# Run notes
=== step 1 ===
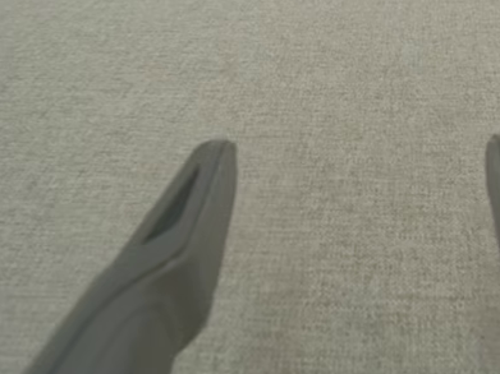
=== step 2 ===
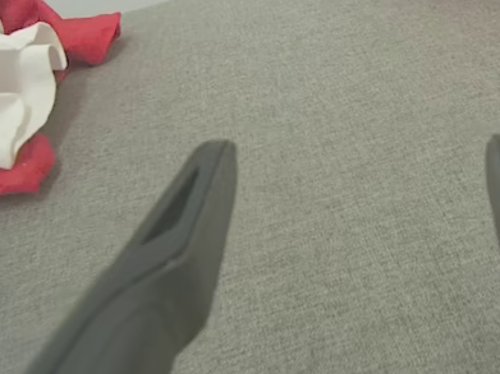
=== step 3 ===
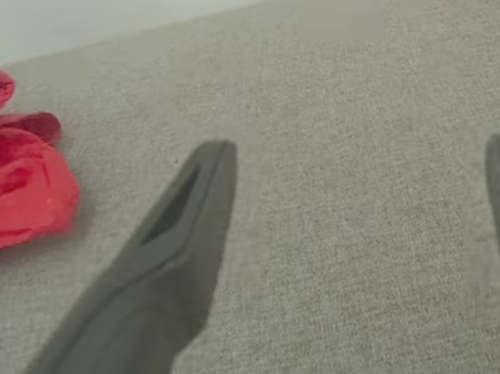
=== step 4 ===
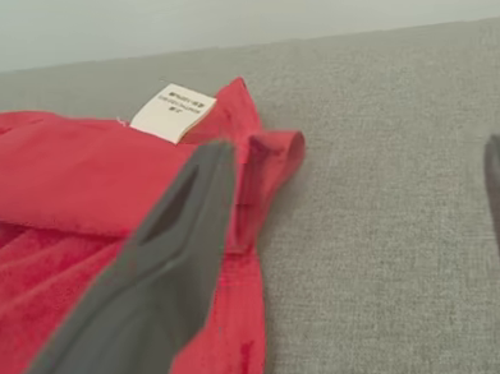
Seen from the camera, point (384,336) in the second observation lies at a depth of 19.2 cm.
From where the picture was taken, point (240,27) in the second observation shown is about 38.4 cm away.
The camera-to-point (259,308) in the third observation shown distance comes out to 21.2 cm.
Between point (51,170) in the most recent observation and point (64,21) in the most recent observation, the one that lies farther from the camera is point (64,21) in the most recent observation.
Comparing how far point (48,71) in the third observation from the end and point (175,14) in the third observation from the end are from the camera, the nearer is point (48,71) in the third observation from the end.
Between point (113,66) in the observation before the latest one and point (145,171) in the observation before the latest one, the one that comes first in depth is point (145,171) in the observation before the latest one.
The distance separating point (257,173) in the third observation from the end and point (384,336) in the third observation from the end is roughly 9.6 cm.
